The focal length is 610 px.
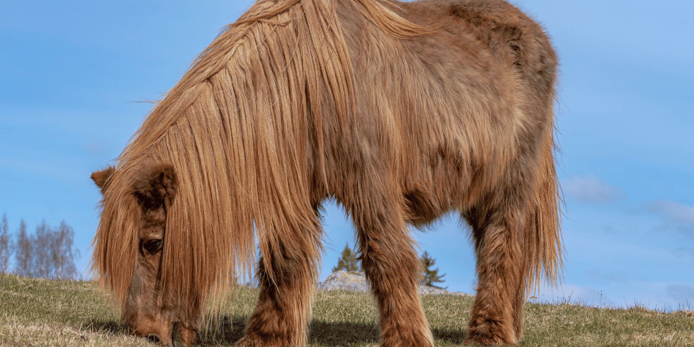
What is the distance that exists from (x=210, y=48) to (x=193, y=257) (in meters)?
1.81

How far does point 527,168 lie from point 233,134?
3.45 m

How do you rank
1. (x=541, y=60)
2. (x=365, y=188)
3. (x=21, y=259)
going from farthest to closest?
(x=21, y=259), (x=541, y=60), (x=365, y=188)

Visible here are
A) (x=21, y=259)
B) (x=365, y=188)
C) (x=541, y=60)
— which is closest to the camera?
(x=365, y=188)

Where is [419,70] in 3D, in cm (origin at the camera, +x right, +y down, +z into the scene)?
(65, -92, 542)

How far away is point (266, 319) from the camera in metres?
5.08

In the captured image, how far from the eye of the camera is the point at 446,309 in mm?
8788

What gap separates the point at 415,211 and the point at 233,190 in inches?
71.1

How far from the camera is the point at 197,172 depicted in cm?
425

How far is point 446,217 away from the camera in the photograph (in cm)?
648

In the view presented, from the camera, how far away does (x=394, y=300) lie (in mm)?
4819

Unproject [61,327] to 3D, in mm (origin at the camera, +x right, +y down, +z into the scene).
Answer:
(-2374, 1278, 5046)

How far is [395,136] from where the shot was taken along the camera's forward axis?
5012mm

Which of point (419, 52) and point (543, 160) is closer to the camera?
point (419, 52)

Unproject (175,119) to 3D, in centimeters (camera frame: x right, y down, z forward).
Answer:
(-124, -39, 438)

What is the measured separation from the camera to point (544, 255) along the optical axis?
23.1 feet

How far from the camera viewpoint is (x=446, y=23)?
6450 millimetres

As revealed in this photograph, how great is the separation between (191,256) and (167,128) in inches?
36.5

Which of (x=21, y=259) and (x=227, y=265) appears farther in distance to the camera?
(x=21, y=259)

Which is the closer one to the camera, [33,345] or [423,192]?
[33,345]

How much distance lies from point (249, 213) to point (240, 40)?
1.38m

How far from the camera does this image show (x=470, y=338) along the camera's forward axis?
6158mm

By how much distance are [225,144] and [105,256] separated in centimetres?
113
